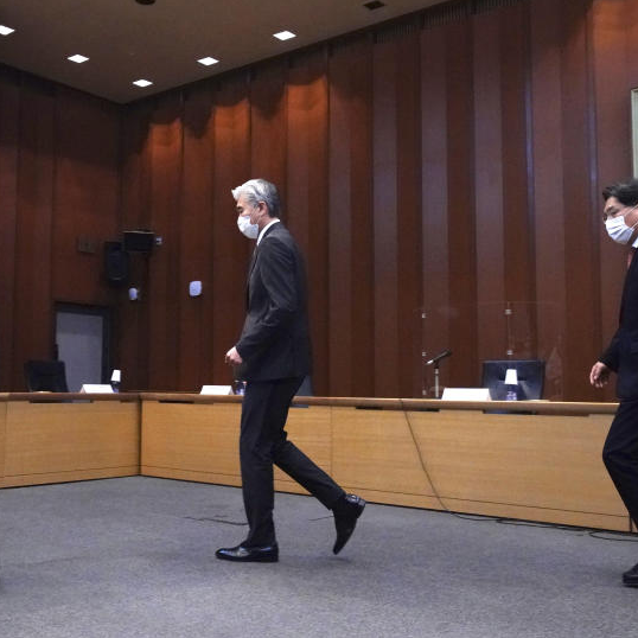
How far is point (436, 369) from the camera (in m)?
5.826
